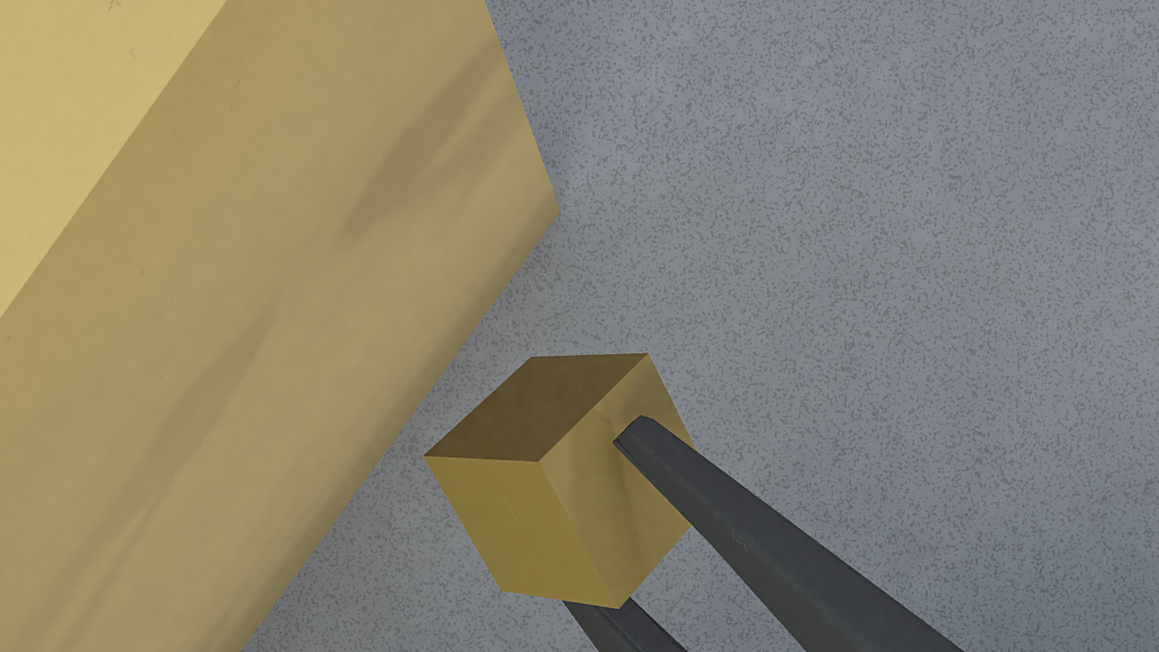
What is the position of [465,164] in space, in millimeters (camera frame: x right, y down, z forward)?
(-31, -44, 386)

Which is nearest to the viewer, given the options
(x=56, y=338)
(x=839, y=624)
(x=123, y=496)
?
(x=56, y=338)

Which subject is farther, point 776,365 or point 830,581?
point 776,365

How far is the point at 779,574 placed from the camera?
21.8 centimetres

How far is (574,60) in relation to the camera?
122.0 cm

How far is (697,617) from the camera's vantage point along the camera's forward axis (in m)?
1.241

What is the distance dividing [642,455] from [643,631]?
2.02 inches

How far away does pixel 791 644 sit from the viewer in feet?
4.073

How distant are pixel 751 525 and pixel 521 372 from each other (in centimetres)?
5.6

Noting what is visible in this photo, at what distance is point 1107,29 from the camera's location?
1.219 metres

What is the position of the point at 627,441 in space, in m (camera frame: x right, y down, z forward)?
(0.008, 0.018, 0.226)

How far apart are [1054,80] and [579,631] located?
2.043ft

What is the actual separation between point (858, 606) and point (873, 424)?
3.408 feet

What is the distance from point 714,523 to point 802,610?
0.061ft

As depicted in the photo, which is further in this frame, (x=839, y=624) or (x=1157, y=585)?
(x=1157, y=585)

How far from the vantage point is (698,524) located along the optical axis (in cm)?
22.5

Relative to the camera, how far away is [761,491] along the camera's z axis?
123.6 centimetres

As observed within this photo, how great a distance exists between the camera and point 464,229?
51.1 centimetres

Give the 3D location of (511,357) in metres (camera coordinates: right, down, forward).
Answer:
(-0.059, 0.027, 1.231)

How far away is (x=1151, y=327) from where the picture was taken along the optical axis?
1.230 metres

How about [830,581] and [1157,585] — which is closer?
[830,581]

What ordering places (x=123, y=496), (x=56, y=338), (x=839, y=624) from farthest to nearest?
(x=123, y=496)
(x=839, y=624)
(x=56, y=338)

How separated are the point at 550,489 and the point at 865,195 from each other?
104.0cm
